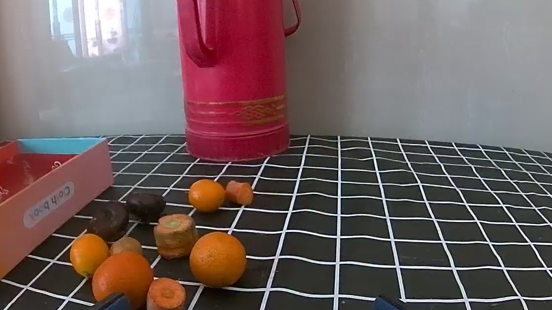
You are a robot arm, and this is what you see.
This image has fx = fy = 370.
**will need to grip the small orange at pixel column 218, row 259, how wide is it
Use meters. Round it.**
0.04 meters.

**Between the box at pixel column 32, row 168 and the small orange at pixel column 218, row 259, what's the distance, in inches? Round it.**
14 inches.

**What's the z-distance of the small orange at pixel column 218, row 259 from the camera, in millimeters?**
237 millimeters.

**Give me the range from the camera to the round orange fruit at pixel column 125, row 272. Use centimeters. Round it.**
21 centimeters.

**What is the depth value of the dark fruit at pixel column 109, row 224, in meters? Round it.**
0.30 meters.

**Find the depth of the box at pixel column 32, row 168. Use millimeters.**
448 millimeters.

